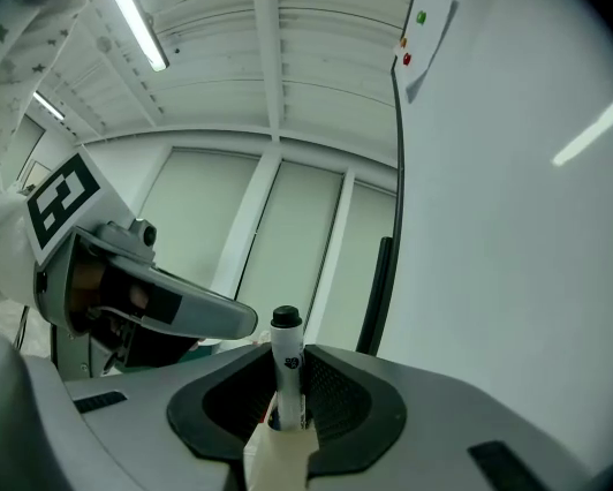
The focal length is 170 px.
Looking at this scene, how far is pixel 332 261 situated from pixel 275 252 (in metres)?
0.605

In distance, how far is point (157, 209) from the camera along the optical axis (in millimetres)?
1789

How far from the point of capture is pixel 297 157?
6.466 ft

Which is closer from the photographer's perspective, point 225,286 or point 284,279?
point 225,286

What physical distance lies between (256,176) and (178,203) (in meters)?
1.068

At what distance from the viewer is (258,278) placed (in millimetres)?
1784

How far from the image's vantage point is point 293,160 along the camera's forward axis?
204.0 centimetres

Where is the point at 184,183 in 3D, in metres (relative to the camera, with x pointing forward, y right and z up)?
(1.891, -1.555, 0.826)

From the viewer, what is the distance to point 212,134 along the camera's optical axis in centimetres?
190.4

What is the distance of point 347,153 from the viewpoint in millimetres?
1961

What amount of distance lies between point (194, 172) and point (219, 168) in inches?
14.38

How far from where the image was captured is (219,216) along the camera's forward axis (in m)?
1.844

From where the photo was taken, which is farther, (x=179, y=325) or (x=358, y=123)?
(x=358, y=123)

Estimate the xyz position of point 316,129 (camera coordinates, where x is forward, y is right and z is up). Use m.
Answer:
(1.798, 0.131, 1.315)

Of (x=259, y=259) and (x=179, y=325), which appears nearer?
(x=179, y=325)

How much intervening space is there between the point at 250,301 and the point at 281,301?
1.098 ft

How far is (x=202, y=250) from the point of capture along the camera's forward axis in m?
1.749

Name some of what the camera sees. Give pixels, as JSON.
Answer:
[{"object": "strip light", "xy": [136, 20]}]
